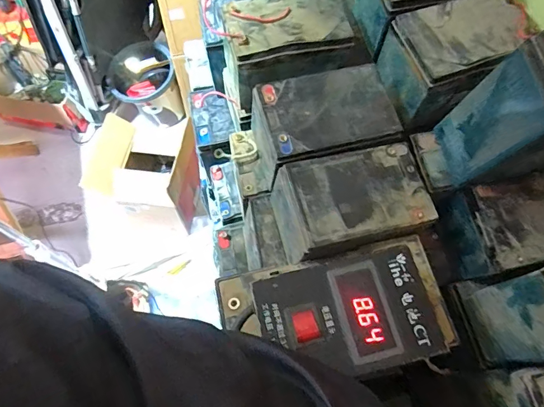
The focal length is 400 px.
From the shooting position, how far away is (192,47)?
0.738 meters

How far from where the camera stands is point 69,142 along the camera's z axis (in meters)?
1.642

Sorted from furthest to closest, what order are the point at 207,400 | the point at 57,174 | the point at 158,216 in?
1. the point at 57,174
2. the point at 158,216
3. the point at 207,400

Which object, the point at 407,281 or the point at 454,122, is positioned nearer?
the point at 407,281

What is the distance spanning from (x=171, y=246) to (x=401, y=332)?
1.207 meters

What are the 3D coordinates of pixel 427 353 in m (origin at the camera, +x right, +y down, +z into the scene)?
(0.124, 0.119, 0.316)

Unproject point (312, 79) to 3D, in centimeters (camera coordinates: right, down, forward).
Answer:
(4.7, -14.3, 45.7)

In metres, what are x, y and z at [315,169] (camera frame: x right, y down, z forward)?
(0.047, -0.036, 0.426)

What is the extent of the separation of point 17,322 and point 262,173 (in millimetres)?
390

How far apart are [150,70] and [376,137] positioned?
3.984 feet

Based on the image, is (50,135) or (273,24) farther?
(50,135)

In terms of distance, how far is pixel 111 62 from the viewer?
4.839 ft

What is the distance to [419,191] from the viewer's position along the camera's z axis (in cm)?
43.1

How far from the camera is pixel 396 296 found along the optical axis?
33.5 centimetres

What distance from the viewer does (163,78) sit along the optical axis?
147.2 centimetres

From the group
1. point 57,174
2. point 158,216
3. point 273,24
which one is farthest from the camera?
point 57,174

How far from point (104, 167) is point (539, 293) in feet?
4.480

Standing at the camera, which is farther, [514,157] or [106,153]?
[106,153]

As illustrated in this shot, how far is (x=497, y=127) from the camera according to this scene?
364 millimetres

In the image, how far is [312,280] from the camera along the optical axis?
0.341 metres

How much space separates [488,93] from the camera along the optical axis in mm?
365

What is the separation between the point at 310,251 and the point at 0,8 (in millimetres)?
1795

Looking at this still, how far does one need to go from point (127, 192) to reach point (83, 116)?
1.806ft
